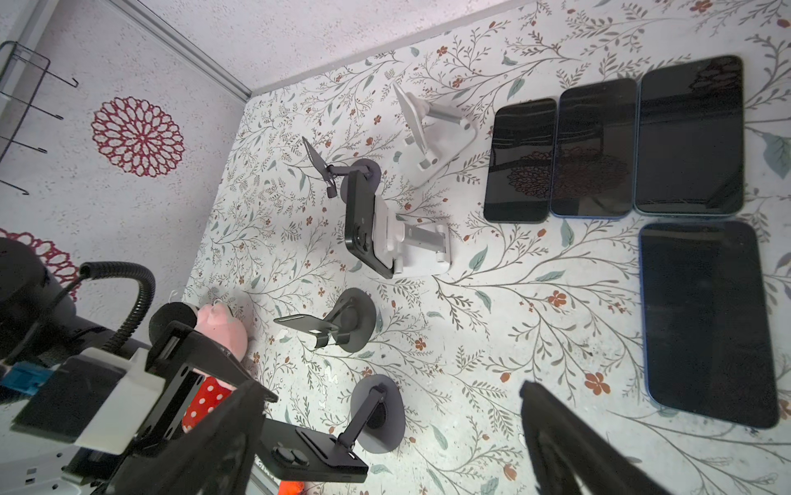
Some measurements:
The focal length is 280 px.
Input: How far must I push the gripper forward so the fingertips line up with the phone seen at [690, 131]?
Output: 20.9 centimetres
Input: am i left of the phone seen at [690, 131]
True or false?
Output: true
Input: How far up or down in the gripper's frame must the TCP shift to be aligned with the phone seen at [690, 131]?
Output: up by 5.6 centimetres
